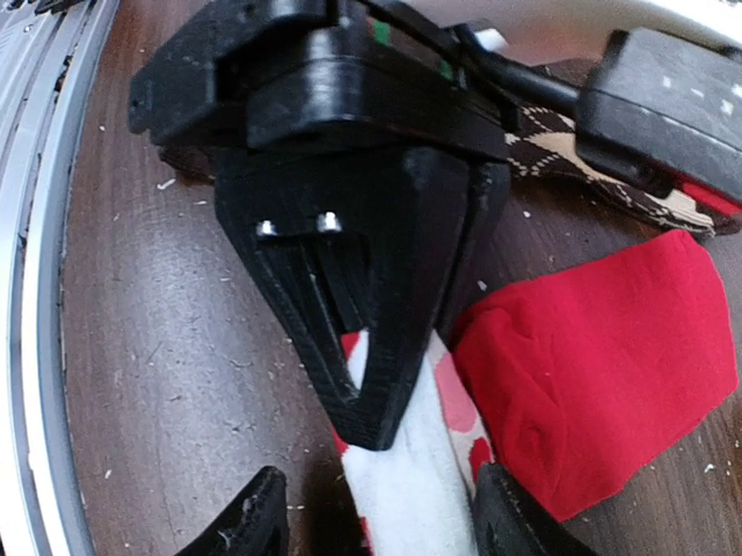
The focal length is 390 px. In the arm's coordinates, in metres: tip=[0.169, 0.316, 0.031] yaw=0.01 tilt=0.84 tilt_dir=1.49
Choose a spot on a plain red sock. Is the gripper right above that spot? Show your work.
Plain red sock: pixel (591, 365)
Going straight down, the gripper lands at: (382, 486)
Gap right in the image: about 0.078 m
Gap up in the image: about 0.032 m
Image right, in the arm's axes = (cos(yaw), sin(yaw)) = (cos(0.01), sin(0.01)) = (1.000, 0.010)
Image up, in the arm's axes = (-sin(yaw), cos(yaw)) = (-0.010, 1.000)
Move = gap right * image right + gap up * image up = 0.078 * (1.000, 0.010) + 0.032 * (-0.010, 1.000) = (0.078, 0.033) m
Goal = tip + move = (0.169, 0.316) + (0.078, 0.033) = (0.247, 0.349) m
Distance to move = sqrt(0.078^2 + 0.033^2) = 0.085 m
Lined up (within 0.02 m)? 0.085 >= 0.02, so no
